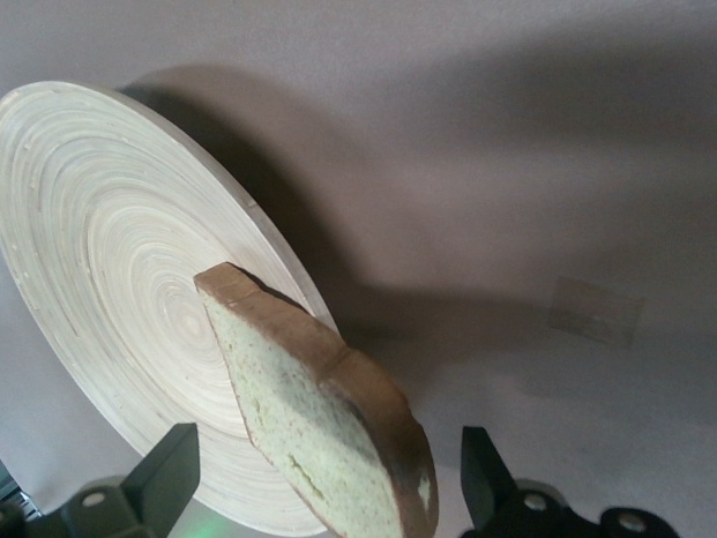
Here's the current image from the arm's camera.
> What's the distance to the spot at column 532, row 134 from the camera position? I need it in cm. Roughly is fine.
Maybe 15 centimetres.
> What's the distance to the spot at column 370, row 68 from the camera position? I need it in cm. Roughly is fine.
Maybe 17 centimetres.
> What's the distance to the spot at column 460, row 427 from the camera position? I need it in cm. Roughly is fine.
Maybe 22 centimetres.
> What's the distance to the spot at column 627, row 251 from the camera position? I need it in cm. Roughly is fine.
Maybe 15 centimetres.
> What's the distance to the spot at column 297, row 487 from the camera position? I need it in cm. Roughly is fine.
Maybe 22 centimetres.
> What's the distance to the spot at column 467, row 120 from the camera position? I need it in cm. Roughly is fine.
Maybe 16 centimetres.
